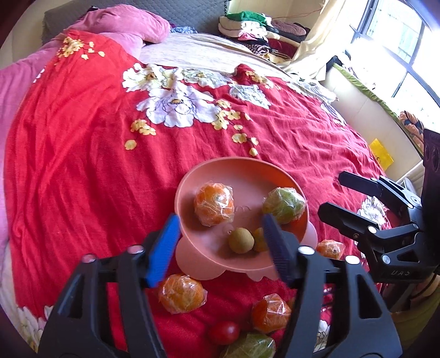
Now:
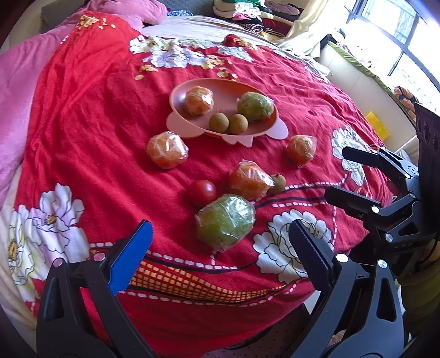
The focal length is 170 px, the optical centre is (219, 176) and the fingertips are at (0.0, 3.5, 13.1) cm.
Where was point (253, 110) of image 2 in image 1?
[283, 219]
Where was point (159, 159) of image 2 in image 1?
[176, 314]
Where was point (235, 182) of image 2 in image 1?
[260, 325]
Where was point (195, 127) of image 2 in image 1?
[213, 264]
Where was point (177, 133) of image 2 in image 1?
[193, 276]
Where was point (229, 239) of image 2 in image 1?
out of view
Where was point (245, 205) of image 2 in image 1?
[268, 347]
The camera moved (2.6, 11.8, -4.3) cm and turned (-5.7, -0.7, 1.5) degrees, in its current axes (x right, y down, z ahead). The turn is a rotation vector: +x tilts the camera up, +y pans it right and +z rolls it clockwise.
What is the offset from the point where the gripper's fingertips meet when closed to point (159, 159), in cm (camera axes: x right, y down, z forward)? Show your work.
In image 1: (176, 314)
Lens distortion: too large to triangulate
Estimated depth ≈ 15.4 cm
Right of the camera ≈ -5.7 cm
Down from the camera ≈ -1.6 cm
Offset = (right, down, depth) - fingertips = (-5.7, -1.6, 15.4) - (0.0, 3.5, 13.1) = (-5.7, -5.1, 2.3) cm
Between the fingers? no
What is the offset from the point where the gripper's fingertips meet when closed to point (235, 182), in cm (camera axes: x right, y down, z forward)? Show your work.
In image 1: (260, 325)
Lens distortion: too large to triangulate
Estimated depth ≈ 16.1 cm
Right of the camera = (x - centre x) × depth / focal length = (235 - 219) × 16.1 / 170 = 1.5 cm
Down from the camera = (y - centre y) × depth / focal length = (182 - 176) × 16.1 / 170 = 0.6 cm
Offset = (right, down, depth) - fingertips = (1.5, 0.6, 16.1) - (0.0, 3.5, 13.1) = (1.5, -2.9, 3.0) cm
Between the fingers? no
